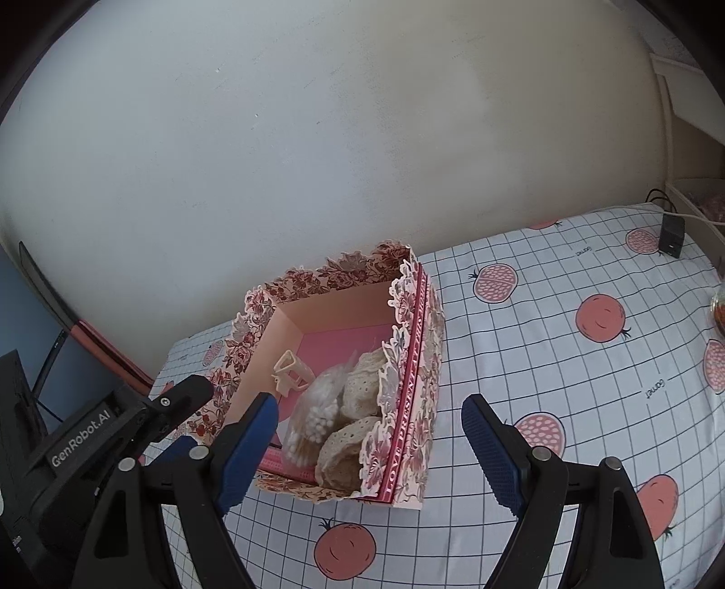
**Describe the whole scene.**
A table against a plain pale wall is covered with a white checked cloth printed with red fruit. An open box with a scalloped floral edge sits on it, holding a few pale items, and a black adapter with a cable lies near the far right edge. Dark gripper fingers with blue pads reach in from the bottom, and a robot arm is visible at the left.

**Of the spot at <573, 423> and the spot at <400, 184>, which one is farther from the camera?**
spot at <400, 184>

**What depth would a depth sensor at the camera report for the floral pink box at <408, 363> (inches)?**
8.1

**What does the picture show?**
A robot gripper is reaching toward an open, floral-patterned box with several pale items inside, on a table with a checked cloth.

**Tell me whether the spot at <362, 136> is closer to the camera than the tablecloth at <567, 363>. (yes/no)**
no

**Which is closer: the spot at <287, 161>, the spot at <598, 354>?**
spot at <598, 354>

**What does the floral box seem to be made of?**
Cardboard or stiff paper

